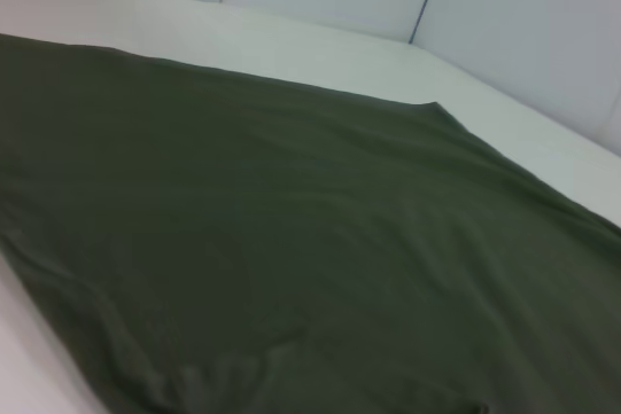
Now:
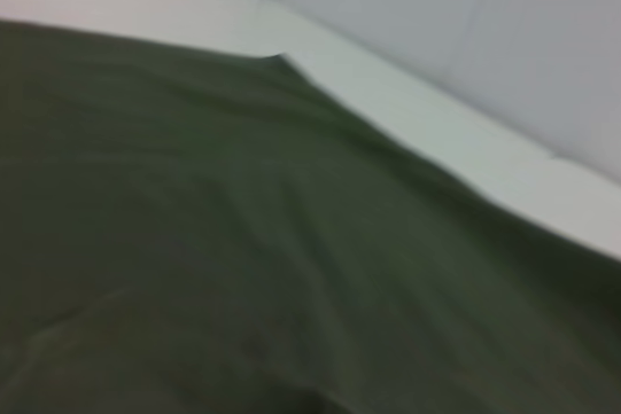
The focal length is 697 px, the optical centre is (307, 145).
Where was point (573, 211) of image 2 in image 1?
out of view
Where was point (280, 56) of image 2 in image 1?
[435, 104]
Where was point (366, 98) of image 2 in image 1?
[520, 148]
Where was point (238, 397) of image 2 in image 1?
out of view
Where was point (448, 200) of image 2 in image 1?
[619, 256]
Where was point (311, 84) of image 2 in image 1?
[467, 132]
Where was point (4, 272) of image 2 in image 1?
[233, 291]
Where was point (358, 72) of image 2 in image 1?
[509, 122]
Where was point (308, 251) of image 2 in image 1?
[489, 297]
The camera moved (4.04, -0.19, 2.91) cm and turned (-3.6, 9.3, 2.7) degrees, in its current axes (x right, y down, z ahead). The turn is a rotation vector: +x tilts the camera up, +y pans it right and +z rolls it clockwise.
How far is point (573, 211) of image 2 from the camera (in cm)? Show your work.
Same point in image 1: out of view, so can't triangulate
Depth ≈ 65.1 cm
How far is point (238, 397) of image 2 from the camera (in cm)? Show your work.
Same point in image 1: out of view, so can't triangulate
Depth ≈ 26.5 cm
